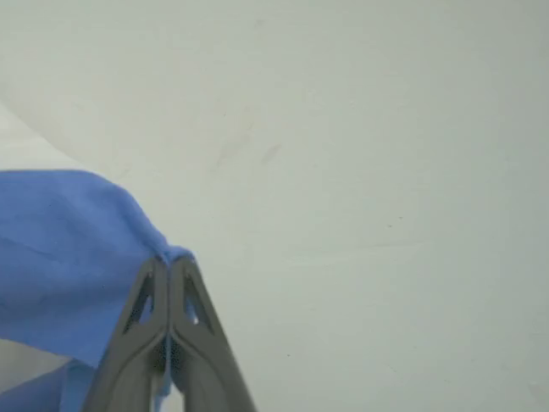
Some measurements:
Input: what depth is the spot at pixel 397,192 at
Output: 7.7 in.
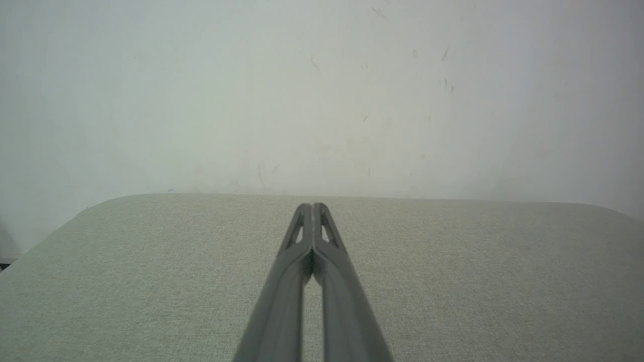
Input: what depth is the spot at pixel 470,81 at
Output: 20.0 in.
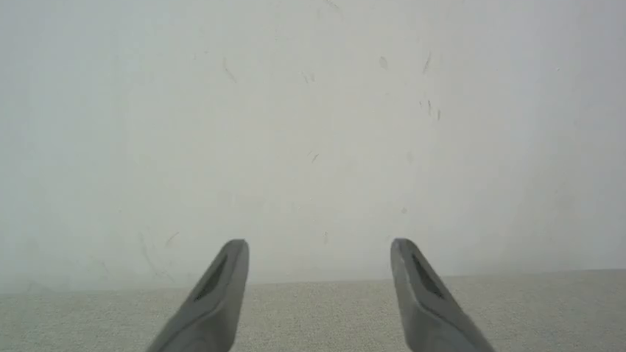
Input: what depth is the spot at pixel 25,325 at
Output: 12.9 in.
